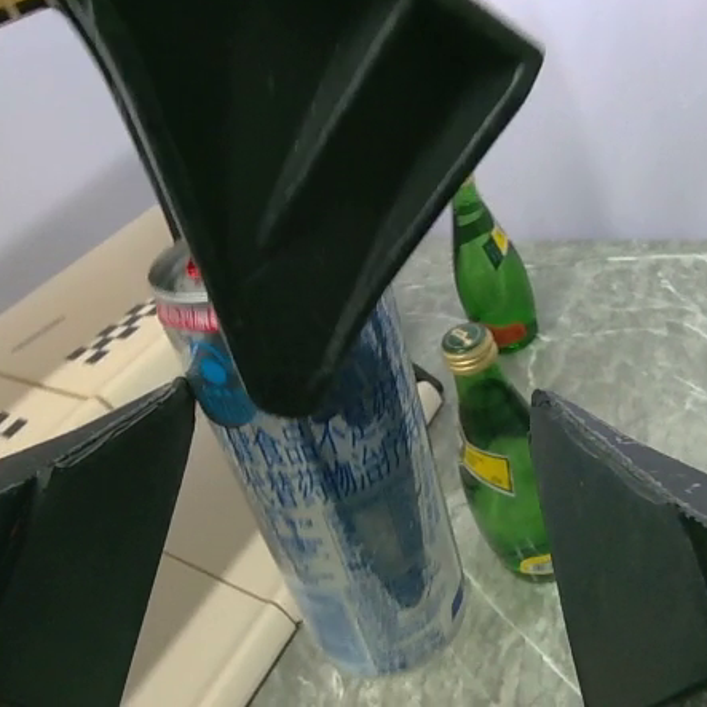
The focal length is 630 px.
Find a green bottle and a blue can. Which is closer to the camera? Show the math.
Green bottle: pixel (490, 276), depth ≈ 56.1 cm
Blue can: pixel (342, 484), depth ≈ 14.4 cm
Comparison: 14.4 < 56.1
Answer: blue can
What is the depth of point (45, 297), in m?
0.500
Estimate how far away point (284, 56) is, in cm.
9.5
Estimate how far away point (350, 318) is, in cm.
11.7
